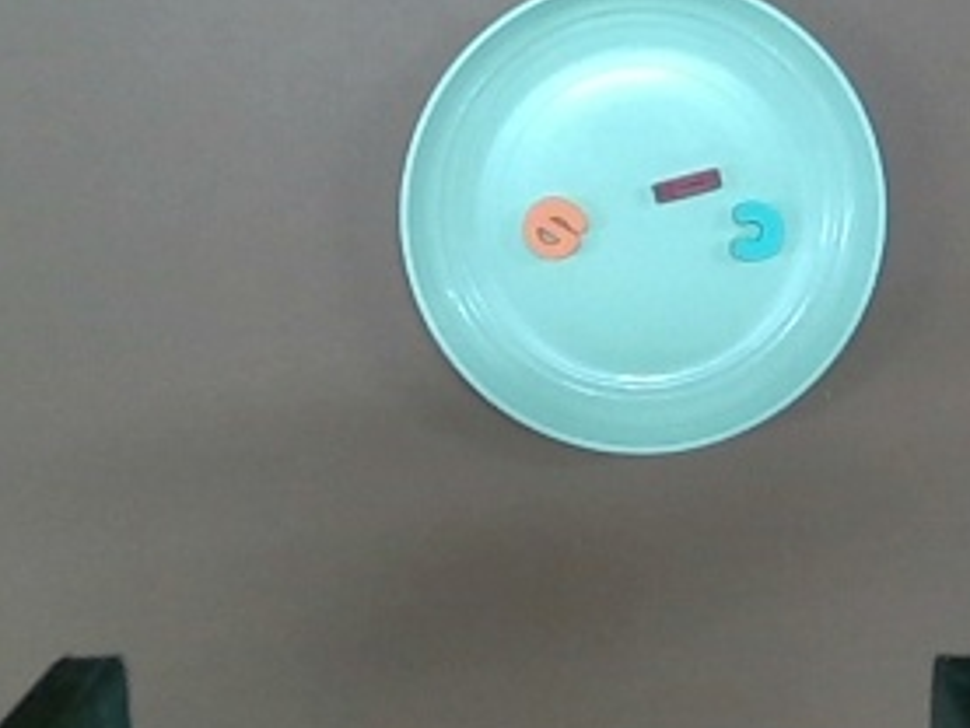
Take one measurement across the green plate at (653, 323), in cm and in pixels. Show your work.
True size ≈ 19.7 cm
Edge pixels: (400, 213), (884, 213)
Apparent size = 884 - 400 = 484 px
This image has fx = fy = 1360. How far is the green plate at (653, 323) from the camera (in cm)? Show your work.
Depth = focal length · true size / apparent size = 1360 · 19.7 / 484 = 55.4 cm
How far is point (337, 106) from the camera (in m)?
0.567
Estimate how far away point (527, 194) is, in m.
0.568
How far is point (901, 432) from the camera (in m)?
0.591
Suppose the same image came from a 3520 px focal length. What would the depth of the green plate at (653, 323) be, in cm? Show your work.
Depth = focal length · true size / apparent size = 3520 · 19.7 / 484 = 143.3 cm
